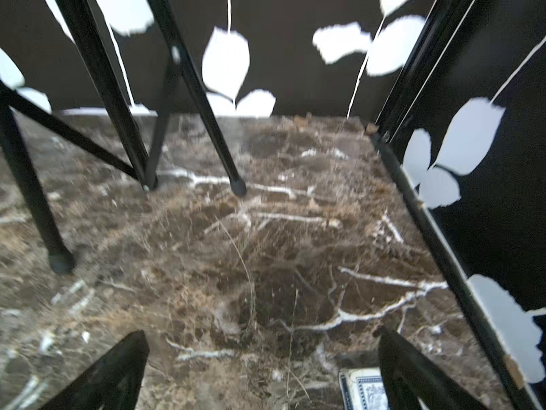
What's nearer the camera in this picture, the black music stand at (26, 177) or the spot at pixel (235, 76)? black music stand at (26, 177)
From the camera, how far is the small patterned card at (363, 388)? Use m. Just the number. 0.18
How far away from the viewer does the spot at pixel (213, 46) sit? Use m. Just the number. 0.35
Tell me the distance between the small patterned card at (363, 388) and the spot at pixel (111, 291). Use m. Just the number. 0.24
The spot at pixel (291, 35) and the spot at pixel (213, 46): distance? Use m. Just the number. 0.12
